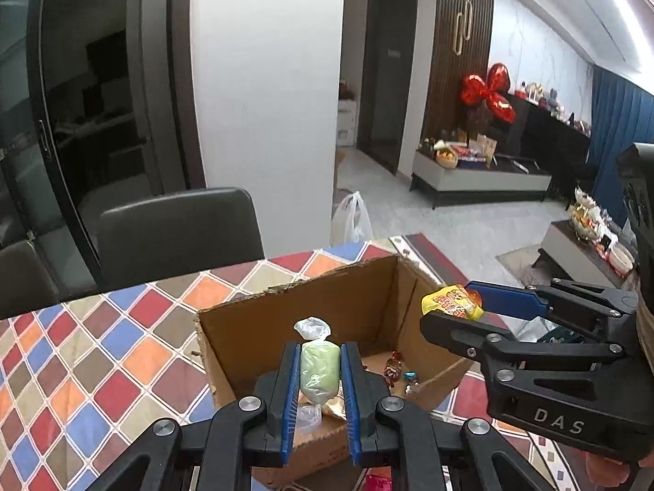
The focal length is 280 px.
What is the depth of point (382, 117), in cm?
262.0
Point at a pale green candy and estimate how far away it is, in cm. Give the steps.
Position in the image: (319, 355)
Edge pixels: (319, 404), (320, 339)
Apparent size = sqrt((320 - 319)^2 + (404 - 339)^2) = 65 px
True size: about 2.7 cm
Depth = focal length * true size / apparent size = 280 * 2.7 / 65 = 11.6 cm
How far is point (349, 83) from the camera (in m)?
2.86
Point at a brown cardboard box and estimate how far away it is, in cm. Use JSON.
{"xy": [370, 302], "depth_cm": 34.3}
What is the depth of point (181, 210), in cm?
50.5
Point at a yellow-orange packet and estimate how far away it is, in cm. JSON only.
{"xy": [453, 300], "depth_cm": 15.0}
